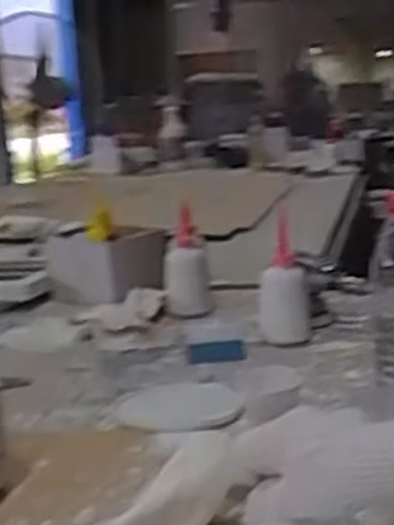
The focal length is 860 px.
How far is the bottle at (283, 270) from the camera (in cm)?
108.4
